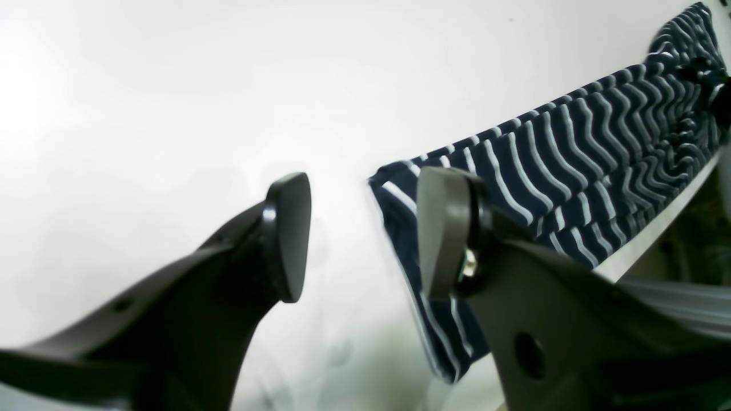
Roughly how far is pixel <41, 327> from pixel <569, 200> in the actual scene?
about 16.4 inches

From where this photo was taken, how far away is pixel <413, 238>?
about 9.8 inches

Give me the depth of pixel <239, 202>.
about 8.6 inches

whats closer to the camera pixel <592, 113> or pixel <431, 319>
pixel <431, 319>

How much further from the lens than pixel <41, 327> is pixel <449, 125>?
about 4.1 inches

